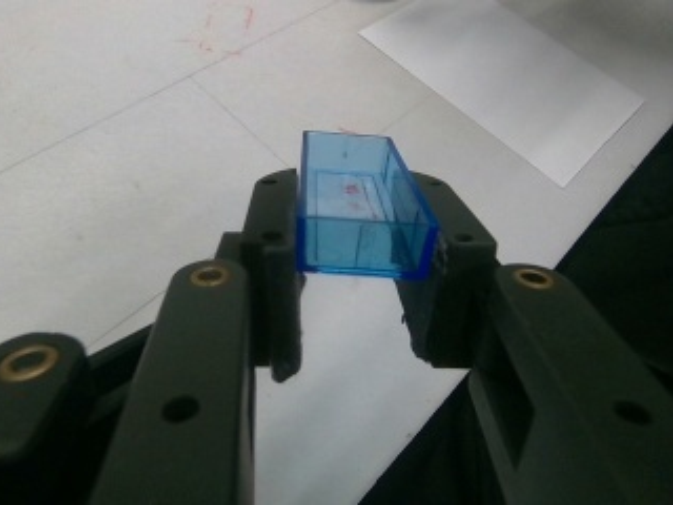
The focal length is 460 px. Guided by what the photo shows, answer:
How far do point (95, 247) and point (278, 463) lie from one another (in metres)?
0.113

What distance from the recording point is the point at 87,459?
2.35 inches

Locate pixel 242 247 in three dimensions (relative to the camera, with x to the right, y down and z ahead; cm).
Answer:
(-1.8, -0.1, 8.6)

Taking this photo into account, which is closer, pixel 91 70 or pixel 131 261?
pixel 131 261

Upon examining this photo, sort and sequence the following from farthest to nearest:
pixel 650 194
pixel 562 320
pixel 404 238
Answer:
pixel 650 194 > pixel 404 238 > pixel 562 320

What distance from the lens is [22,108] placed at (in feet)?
0.691

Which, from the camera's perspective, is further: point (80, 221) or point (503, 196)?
point (503, 196)

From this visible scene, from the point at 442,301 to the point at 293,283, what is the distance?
0.097ft

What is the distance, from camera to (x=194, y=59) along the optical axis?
0.802 feet

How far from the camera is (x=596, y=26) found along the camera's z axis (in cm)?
32.0

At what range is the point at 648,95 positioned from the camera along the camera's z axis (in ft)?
0.965

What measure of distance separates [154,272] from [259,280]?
4.46 inches

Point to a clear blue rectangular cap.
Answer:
(358, 207)

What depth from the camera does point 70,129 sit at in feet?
0.687

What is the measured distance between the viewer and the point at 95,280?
0.177 metres

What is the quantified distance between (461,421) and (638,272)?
0.410 feet

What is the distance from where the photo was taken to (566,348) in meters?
0.065

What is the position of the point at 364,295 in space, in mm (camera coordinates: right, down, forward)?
(12, 18, 195)
